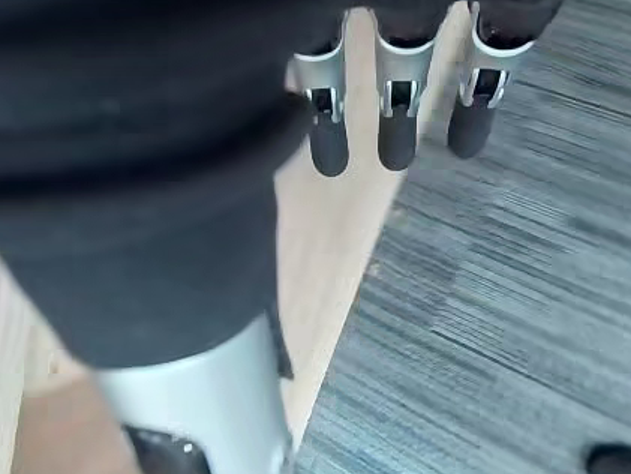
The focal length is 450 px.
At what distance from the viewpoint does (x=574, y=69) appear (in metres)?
0.501

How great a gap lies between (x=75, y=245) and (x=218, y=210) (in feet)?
0.081

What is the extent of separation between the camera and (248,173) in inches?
2.46

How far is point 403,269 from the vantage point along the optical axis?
23.68 inches

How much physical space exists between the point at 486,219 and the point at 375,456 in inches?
14.64

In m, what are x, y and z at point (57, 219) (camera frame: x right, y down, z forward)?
(-0.039, -0.002, 0.073)

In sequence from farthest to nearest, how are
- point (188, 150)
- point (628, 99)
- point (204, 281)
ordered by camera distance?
point (628, 99), point (204, 281), point (188, 150)

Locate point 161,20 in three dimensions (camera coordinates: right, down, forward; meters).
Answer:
(-0.016, -0.023, 0.052)

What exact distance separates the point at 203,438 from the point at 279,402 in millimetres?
26

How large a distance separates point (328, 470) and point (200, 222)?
0.700 meters

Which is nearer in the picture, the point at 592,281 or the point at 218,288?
the point at 218,288

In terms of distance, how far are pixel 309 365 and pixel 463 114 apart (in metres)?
0.514

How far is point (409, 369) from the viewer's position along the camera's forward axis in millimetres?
607

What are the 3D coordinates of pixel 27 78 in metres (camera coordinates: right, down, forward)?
(-0.035, -0.019, 0.059)

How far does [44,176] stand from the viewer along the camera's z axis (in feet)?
0.232

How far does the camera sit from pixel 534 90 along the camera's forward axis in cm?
52.0

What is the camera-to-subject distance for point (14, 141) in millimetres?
68

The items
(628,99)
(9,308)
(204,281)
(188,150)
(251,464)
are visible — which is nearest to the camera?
(188,150)

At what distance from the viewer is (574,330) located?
1.688 feet

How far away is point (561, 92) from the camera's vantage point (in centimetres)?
50.8

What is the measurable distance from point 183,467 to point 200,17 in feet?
0.397

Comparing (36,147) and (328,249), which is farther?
(328,249)
